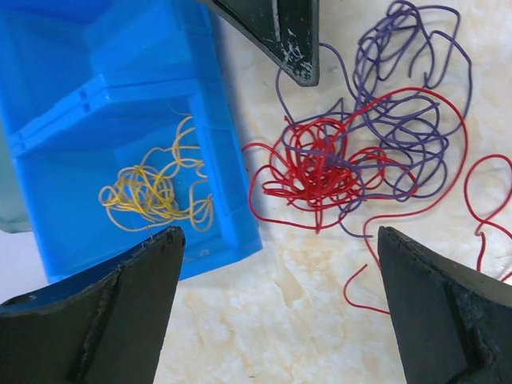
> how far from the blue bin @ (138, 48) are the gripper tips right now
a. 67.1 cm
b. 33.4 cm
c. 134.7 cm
b
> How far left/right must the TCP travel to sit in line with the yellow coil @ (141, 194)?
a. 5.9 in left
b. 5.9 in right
a
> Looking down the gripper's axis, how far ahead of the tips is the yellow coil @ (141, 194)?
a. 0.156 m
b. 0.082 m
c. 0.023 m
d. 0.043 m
a
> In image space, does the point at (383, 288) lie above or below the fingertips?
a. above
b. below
b
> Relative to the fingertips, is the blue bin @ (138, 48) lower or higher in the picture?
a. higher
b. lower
a
